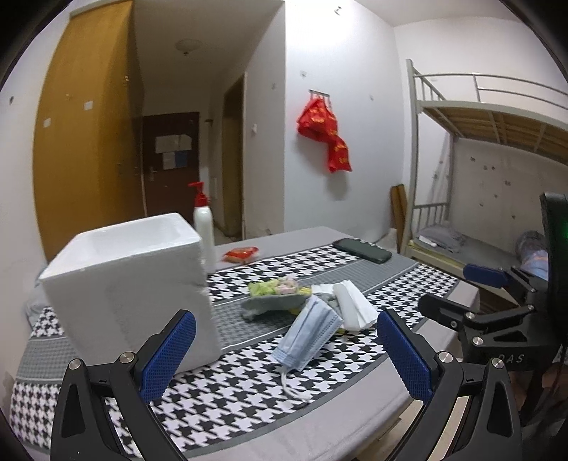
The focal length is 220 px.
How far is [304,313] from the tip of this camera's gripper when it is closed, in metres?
0.12

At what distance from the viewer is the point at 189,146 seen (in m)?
3.28

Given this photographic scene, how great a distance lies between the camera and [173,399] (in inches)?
6.94

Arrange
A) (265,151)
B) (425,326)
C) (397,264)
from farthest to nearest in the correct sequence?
1. (265,151)
2. (397,264)
3. (425,326)

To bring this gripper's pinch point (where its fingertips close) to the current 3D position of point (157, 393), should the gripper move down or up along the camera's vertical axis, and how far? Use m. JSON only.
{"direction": "down", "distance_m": 0.025}

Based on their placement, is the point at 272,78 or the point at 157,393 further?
the point at 272,78

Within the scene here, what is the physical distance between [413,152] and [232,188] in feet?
7.53

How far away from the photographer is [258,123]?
1.69m

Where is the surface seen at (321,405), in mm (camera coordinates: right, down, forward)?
(38, 168, 185)

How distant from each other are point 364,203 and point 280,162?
3.150ft

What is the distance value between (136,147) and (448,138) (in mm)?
3988

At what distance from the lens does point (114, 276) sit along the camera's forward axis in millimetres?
144

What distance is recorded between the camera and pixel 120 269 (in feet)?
0.48

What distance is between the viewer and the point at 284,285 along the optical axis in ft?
1.16

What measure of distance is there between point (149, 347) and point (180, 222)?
0.692ft

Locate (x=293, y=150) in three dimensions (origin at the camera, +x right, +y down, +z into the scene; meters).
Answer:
(0.058, -0.691, 1.455)

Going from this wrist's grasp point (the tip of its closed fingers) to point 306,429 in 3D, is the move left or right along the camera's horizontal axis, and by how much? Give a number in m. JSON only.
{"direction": "right", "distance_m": 0.021}

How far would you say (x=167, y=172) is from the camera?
10.577ft

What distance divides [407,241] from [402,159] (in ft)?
4.36

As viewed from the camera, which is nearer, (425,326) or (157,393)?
(157,393)

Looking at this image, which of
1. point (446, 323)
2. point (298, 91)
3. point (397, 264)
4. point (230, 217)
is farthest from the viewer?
point (230, 217)

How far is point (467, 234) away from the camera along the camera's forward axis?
5.401 ft

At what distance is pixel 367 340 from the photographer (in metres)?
0.28

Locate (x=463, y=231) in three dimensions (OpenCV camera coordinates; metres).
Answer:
(1.809, -0.158, 1.685)

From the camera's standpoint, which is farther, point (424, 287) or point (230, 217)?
point (230, 217)

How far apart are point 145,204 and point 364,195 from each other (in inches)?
136.43

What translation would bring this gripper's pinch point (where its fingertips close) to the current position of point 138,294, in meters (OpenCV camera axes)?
(-0.133, 0.009, 0.032)
